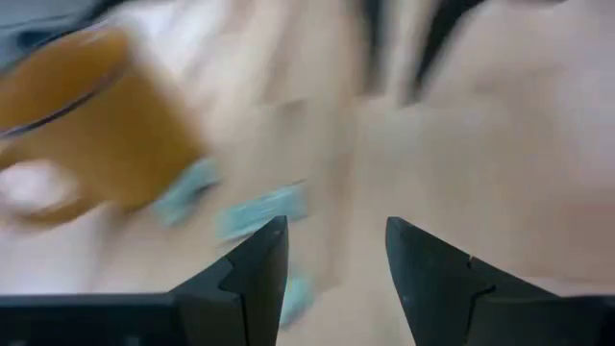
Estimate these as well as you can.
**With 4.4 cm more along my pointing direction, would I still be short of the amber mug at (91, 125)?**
yes

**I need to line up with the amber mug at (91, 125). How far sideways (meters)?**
0.136 m left

